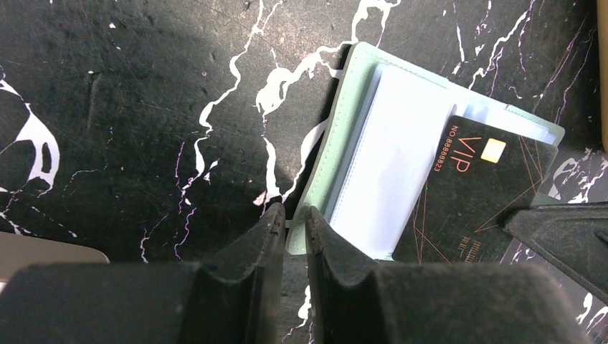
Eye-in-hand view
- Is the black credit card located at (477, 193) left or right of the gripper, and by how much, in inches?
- I'd say 3.7 inches right.
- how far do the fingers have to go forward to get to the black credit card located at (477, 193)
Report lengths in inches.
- 0.4 inches ahead.
